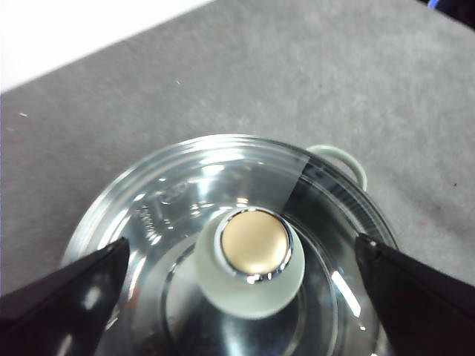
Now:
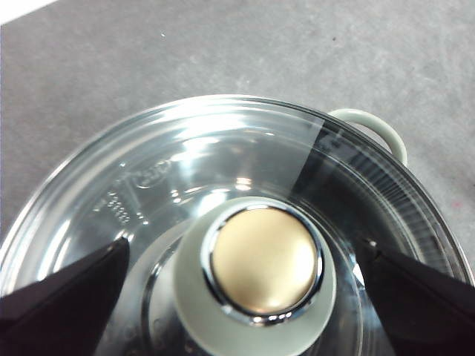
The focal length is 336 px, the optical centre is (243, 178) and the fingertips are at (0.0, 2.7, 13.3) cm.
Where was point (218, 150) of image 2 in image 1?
[224, 175]
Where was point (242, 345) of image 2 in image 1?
[241, 299]
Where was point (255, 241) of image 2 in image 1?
[249, 231]
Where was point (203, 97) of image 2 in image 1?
[214, 136]
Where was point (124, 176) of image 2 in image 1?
[154, 193]
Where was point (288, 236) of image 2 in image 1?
[270, 228]
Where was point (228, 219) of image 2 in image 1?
[232, 216]
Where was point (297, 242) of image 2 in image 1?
[276, 232]
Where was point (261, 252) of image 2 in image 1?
[253, 237]
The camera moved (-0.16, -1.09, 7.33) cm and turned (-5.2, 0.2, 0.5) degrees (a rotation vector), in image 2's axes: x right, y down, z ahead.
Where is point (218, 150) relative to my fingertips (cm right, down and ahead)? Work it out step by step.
In image 1: (224, 175)
Lens distortion: small
Without the rotation = (224, 175) rotated by (5.2, -0.2, -0.5) degrees = (223, 145)
Shift in x = 223 − 218 = 5 px, too small to triangulate
Depth ≈ 23.0 cm
Right of the camera = (x − centre x) × depth / focal length = (218 − 243) × 23.0 / 336 = -1.7 cm
Down from the camera = (y − centre y) × depth / focal length = (150 − 178) × 23.0 / 336 = -1.9 cm
From the fingertips = (right, down, depth) − fingertips = (-1.7, -1.9, 23.0) − (0.0, 2.7, 13.3) = (-1.7, -4.6, 9.7) cm
Between the fingers? no
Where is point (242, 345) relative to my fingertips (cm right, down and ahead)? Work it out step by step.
In image 1: (241, 299)
Lens distortion: small
Without the rotation = (241, 299) rotated by (5.2, -0.2, -0.5) degrees = (241, 266)
Shift in y = 266 − 345 = -79 px
Pixels from centre = 266 − 178 = 88 px
Depth = (focal length × move down − pixels from centre × move ahead) / shift = (336 × (-1.09) − 88 × 7.33) / (-79) = (-366.24 − 645.04) / (-79) = -1011.28 / (-79) = 12.8 cm
Right of the camera = (x − centre x) × depth / focal length = (242 − 243) × 12.8 / 336 = 0.0 cm
Down from the camera = (y − centre y) × depth / focal length = (345 − 178) × 12.8 / 336 = 6.4 cm
From the fingertips = (right, down, depth) − fingertips = (0.0, 6.4, 12.8) − (0.0, 2.7, 13.3) = (0.0, 3.7, -0.5) cm
Between the fingers? no
